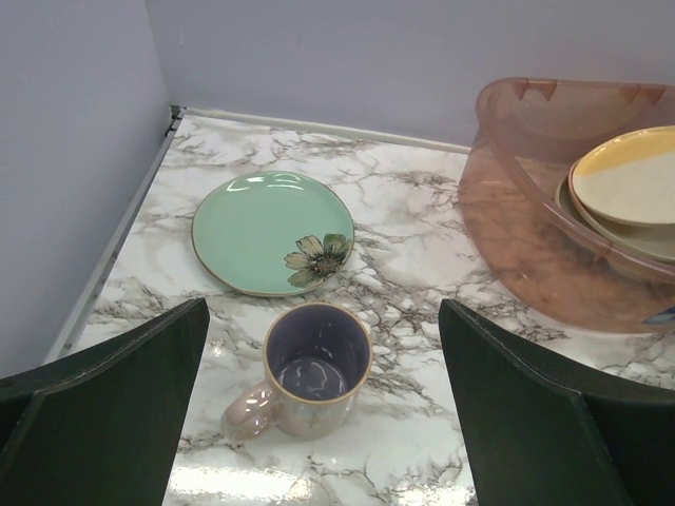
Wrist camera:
Q1. How far left/right must the TCP travel to sit in line with the mint-green plate located at (272, 232)? A rough figure will do.
A1. left 0.08 m

Q2. Is the mug located at (317, 350) within a radius of 0.1 m around the gripper fingertips?
A2. nope

